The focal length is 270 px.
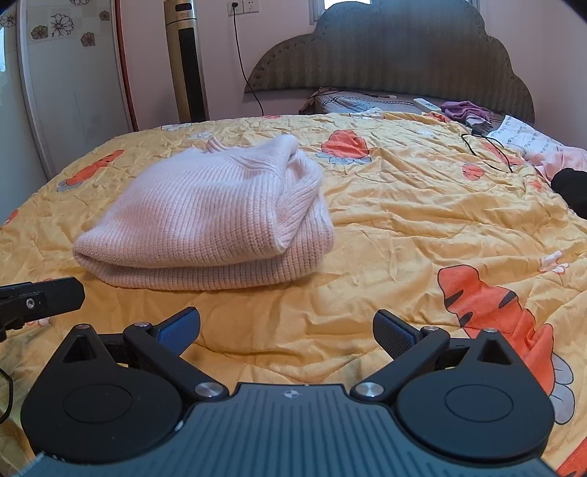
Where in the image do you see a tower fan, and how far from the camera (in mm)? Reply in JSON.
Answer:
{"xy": [185, 62], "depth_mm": 857}

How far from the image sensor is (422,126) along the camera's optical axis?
0.671m

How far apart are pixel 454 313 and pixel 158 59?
1776 mm

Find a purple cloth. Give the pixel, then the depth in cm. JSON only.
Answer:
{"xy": [466, 110], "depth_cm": 90.5}

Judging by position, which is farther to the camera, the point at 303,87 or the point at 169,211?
the point at 303,87

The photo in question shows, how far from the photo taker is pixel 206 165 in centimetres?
30.4

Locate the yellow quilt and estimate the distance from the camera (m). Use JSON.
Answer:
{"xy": [422, 220], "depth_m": 0.303}

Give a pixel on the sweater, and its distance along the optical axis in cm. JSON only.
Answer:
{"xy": [205, 220], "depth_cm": 21.4}

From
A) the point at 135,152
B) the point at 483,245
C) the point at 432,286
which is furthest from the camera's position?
the point at 135,152

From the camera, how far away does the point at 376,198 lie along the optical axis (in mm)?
345

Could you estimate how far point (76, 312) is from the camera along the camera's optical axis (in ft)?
0.664

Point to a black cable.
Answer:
(488, 150)

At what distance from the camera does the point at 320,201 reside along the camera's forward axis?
0.845 feet

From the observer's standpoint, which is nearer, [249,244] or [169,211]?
[249,244]

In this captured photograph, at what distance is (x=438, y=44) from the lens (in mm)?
1110

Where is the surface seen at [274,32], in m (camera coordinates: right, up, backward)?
(-0.085, 1.162, -1.144)

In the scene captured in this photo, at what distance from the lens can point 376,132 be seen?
601 millimetres

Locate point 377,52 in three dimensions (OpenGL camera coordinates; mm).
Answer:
(488, 1091, -1193)

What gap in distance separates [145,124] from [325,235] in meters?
1.721

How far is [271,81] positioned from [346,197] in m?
1.303

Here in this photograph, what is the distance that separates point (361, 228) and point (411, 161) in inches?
9.52

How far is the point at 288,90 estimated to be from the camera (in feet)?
4.440
